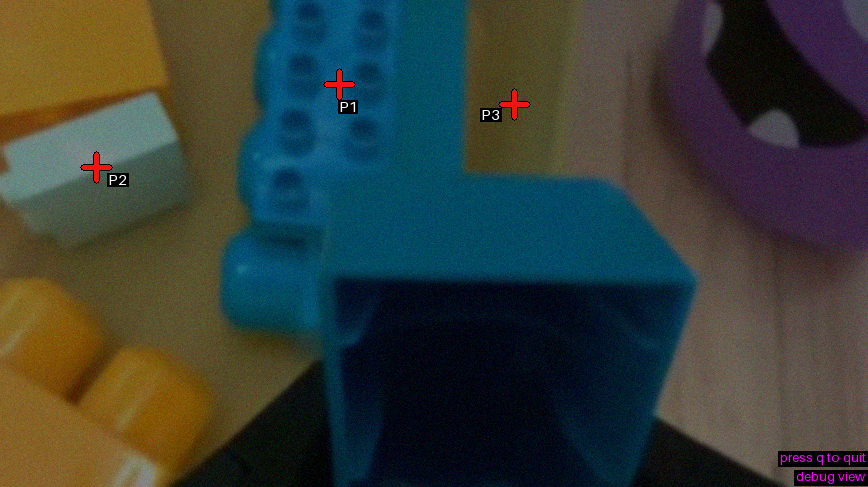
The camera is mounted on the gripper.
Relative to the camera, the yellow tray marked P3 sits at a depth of 8 inches.
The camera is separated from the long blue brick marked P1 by 6 inches.
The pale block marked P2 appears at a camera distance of 6 inches.
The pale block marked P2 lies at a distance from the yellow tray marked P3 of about 5 inches.
